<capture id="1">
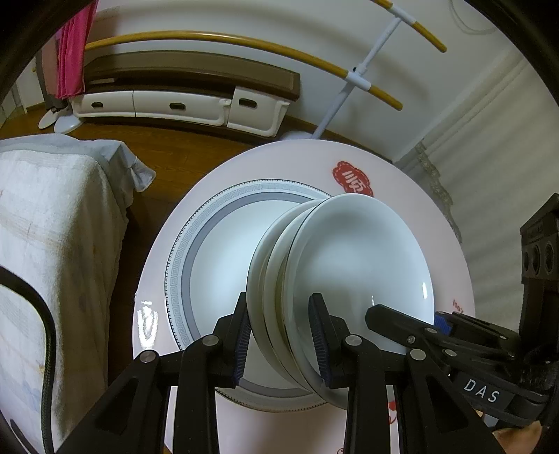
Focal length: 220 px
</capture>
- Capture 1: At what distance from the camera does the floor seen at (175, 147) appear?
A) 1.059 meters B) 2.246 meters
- A) 1.059 meters
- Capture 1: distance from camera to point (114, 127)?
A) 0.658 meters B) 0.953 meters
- B) 0.953 meters
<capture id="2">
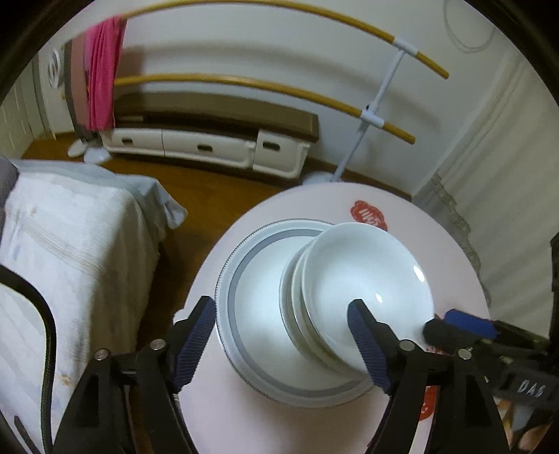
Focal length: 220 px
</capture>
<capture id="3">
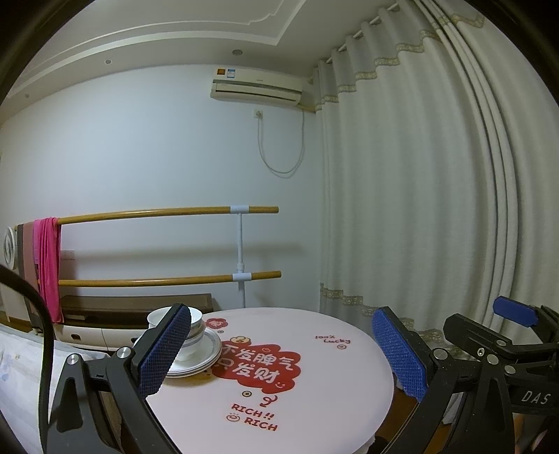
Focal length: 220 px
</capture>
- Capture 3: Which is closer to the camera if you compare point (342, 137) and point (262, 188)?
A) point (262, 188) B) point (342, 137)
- B) point (342, 137)
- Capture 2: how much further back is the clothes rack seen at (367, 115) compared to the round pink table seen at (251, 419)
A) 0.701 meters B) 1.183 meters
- A) 0.701 meters
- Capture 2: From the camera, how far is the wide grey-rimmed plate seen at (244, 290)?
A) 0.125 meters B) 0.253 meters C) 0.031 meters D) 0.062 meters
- B) 0.253 meters
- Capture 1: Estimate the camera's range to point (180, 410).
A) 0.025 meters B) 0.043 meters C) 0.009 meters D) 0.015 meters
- B) 0.043 meters
